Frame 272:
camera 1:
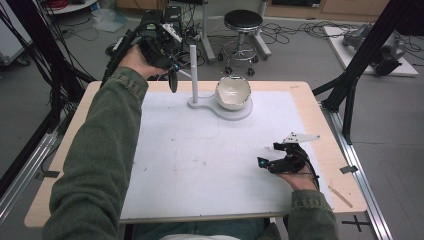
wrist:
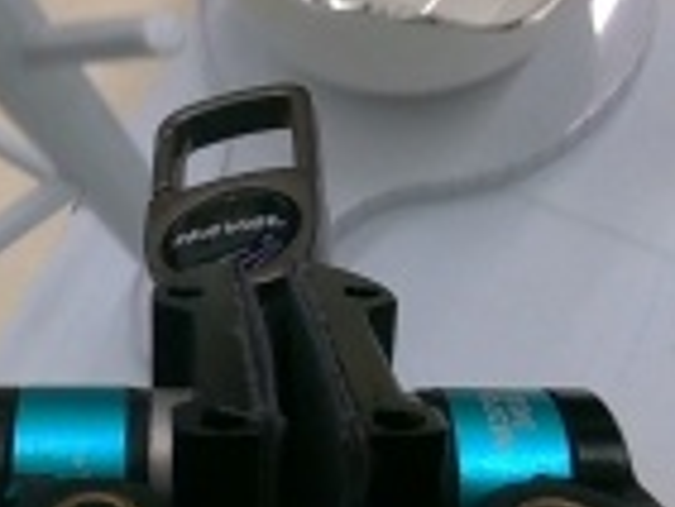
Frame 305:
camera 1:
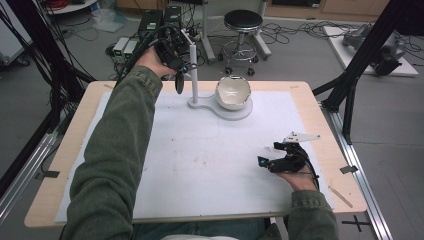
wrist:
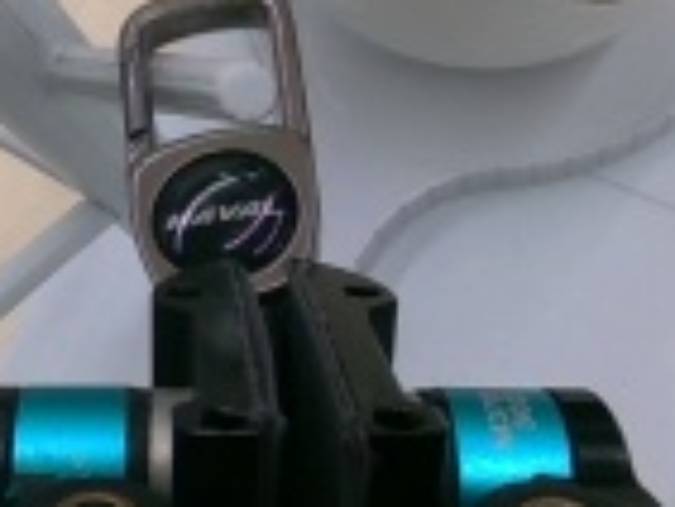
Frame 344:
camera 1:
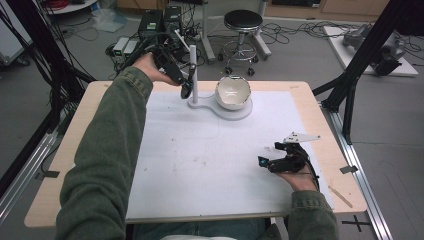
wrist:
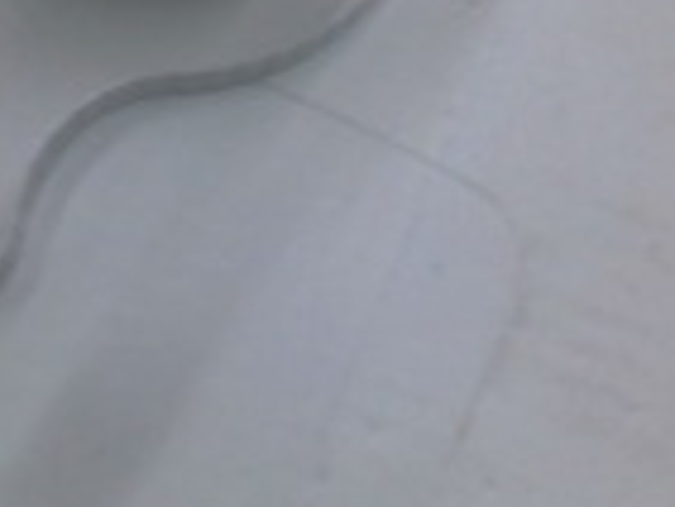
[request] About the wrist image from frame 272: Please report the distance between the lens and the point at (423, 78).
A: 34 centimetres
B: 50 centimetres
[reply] A: 34 centimetres
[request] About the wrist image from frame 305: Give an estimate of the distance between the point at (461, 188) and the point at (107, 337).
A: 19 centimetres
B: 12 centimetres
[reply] B: 12 centimetres
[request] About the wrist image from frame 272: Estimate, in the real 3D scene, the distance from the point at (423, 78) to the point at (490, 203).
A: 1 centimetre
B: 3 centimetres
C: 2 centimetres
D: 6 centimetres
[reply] D: 6 centimetres
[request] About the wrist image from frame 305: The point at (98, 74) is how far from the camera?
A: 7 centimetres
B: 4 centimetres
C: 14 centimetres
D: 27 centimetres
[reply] C: 14 centimetres
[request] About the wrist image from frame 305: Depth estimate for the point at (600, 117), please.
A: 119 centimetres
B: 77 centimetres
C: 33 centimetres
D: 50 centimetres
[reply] C: 33 centimetres
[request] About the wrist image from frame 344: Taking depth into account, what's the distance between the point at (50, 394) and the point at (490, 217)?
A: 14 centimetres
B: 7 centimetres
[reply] A: 14 centimetres
